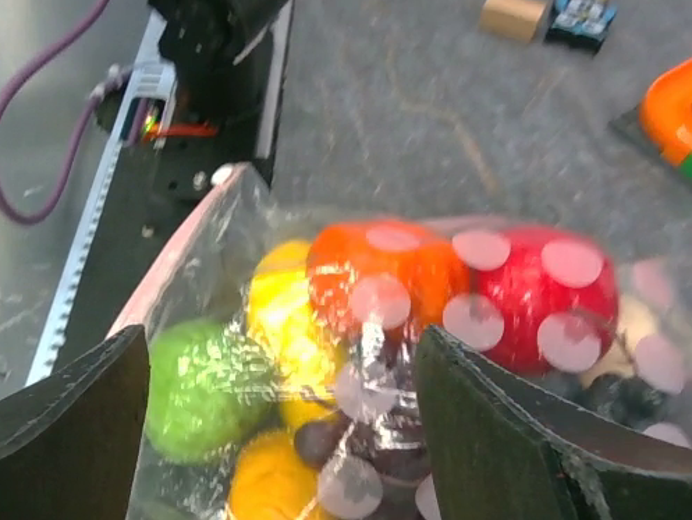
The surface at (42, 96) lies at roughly 19 inches from the camera.
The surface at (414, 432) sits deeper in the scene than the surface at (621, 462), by 7 inches.
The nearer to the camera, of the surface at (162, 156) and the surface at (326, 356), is the surface at (326, 356).
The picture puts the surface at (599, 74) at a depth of 21 inches.
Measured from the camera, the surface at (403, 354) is 10 inches away.
